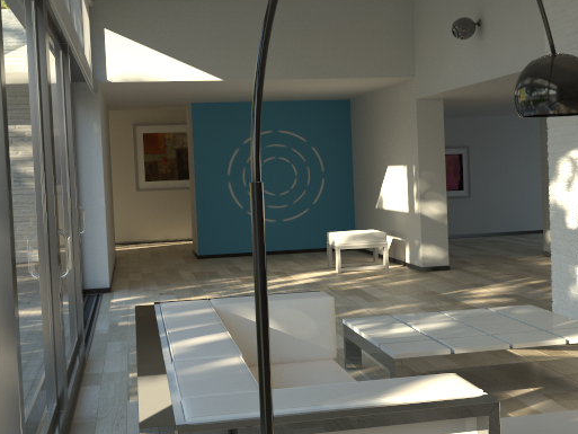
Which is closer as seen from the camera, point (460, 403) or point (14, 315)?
point (460, 403)

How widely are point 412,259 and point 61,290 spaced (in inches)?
280

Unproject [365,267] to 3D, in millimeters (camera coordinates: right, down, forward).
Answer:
(898, 594, 11661)

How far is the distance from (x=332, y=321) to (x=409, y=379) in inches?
70.9

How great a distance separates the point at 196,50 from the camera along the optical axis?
10.8 m

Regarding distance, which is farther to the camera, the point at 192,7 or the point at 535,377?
the point at 192,7

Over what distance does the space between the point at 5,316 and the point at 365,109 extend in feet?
35.5

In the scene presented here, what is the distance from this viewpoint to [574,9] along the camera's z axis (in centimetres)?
668

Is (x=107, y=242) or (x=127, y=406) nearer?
(x=127, y=406)

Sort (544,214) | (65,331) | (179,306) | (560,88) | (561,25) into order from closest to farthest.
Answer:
(560,88) → (179,306) → (65,331) → (561,25) → (544,214)

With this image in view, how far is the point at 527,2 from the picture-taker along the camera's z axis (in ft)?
25.8

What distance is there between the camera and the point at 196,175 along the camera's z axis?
14.2 metres

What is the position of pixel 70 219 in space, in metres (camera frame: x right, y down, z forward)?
(-1.43, 0.01, 6.75)

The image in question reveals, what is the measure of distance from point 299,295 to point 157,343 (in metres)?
1.13

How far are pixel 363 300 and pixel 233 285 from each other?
6.92 feet

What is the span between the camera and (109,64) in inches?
418

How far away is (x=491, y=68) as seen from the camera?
8.74 metres

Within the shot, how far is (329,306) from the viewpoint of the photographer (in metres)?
4.45

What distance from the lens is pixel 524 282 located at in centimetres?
983

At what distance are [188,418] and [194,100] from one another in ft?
38.2

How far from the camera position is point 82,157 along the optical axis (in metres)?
10.6

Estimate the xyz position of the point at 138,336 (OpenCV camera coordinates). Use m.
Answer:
(-0.54, 0.43, 3.70)

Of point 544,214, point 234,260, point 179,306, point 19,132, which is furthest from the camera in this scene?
point 234,260
